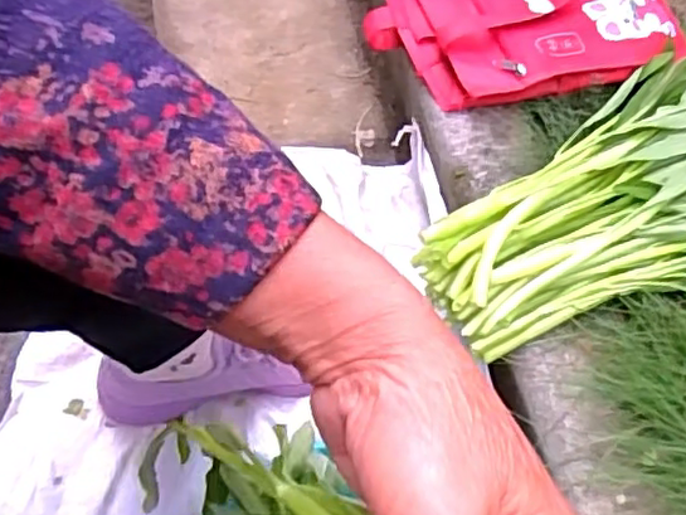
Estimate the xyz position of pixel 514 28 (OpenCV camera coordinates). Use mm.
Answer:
(155, -208, 673)

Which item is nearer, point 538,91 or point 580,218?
point 580,218

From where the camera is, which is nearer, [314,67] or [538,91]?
[538,91]

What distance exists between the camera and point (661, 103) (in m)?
0.634

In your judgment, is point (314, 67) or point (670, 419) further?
point (314, 67)

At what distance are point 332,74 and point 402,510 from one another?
73.9 centimetres

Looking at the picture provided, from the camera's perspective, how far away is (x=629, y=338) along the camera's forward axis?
548 mm

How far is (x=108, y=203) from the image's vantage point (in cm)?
24.3

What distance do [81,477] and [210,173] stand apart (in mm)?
512

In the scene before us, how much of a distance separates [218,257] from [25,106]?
72 mm

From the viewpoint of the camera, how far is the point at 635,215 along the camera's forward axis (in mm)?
570

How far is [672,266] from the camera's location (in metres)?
0.569

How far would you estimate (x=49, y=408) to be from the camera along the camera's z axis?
0.705 meters

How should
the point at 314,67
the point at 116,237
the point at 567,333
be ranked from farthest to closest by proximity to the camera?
the point at 314,67, the point at 567,333, the point at 116,237

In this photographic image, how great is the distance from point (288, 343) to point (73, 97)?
100 mm

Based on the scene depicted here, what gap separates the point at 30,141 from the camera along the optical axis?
0.239m

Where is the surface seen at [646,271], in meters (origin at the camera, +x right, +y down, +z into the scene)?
(0.231, 0.011, 0.569)

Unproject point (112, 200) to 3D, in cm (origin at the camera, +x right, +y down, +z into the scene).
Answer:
(-6.9, -1.8, 24.3)

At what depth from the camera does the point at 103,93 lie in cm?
24.2

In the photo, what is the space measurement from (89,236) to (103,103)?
1.61 inches

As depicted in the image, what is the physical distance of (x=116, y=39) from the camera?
250 millimetres

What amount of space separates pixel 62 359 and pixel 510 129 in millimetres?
445

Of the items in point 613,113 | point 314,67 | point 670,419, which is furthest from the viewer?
point 314,67
